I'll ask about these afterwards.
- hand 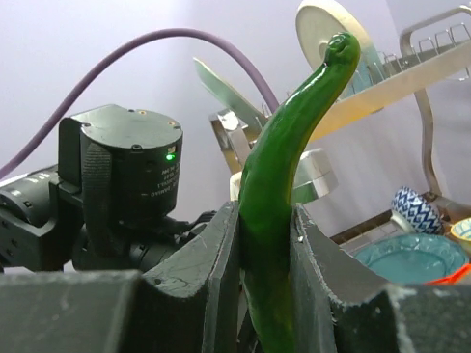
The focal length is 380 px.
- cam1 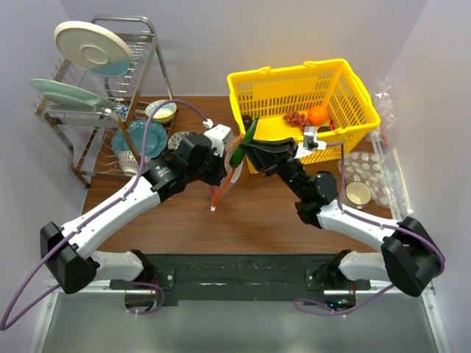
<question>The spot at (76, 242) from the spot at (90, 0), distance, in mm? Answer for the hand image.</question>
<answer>556</answer>
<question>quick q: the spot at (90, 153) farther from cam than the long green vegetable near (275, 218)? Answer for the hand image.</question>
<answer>Yes</answer>
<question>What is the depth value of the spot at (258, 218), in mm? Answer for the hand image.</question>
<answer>121</answer>
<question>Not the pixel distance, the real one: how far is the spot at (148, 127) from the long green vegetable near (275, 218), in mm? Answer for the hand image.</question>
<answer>123</answer>
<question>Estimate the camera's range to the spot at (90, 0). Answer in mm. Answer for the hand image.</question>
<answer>662</answer>
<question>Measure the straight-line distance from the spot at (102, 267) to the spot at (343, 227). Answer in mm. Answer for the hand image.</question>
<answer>653</answer>
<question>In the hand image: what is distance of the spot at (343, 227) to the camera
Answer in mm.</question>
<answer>811</answer>
